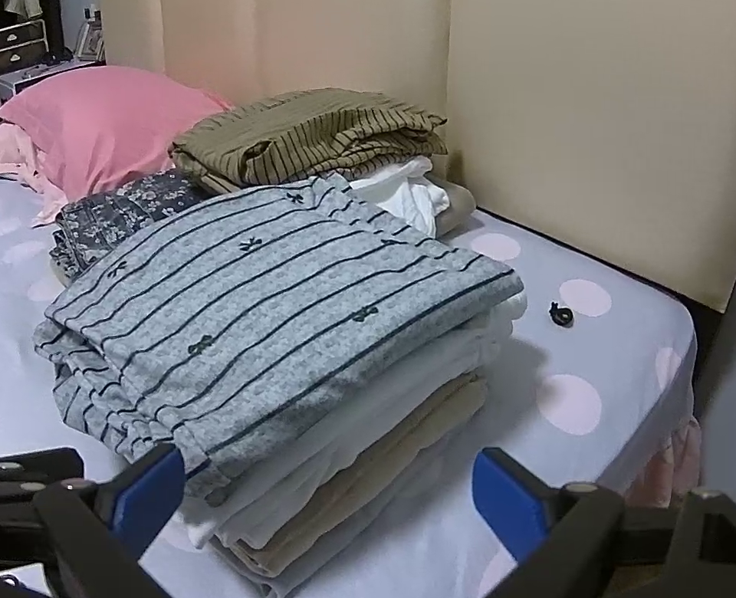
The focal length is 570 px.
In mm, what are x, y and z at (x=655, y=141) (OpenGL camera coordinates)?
(340, 187, -601)

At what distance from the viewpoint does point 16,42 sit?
2055 millimetres

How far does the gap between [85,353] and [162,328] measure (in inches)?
2.70

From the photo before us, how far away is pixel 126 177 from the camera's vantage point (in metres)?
0.816

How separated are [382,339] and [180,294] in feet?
0.463

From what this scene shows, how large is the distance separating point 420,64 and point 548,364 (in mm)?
499

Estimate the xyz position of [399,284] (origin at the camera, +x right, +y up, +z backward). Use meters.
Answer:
(0.020, 0.009, -0.380)

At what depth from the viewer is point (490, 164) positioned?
2.607 ft

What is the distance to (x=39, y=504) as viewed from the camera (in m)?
0.077

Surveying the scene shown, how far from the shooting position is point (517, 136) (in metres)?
0.744

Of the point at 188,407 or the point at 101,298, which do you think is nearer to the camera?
the point at 188,407

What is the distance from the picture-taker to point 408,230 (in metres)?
0.482

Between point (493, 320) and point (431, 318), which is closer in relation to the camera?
point (431, 318)

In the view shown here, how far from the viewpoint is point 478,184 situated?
82.5cm

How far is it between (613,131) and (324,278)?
0.458 m

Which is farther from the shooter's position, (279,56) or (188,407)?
(279,56)

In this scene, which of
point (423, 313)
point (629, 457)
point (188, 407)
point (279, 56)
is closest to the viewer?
point (188, 407)

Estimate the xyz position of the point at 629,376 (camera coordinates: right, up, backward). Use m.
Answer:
(0.266, -0.075, -0.539)

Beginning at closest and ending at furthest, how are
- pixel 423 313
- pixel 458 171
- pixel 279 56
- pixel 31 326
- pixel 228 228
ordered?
pixel 423 313
pixel 228 228
pixel 31 326
pixel 458 171
pixel 279 56

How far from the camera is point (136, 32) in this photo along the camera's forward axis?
1412 millimetres

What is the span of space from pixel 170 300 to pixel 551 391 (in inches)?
13.66

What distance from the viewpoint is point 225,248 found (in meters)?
0.409

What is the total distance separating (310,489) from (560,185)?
549 millimetres
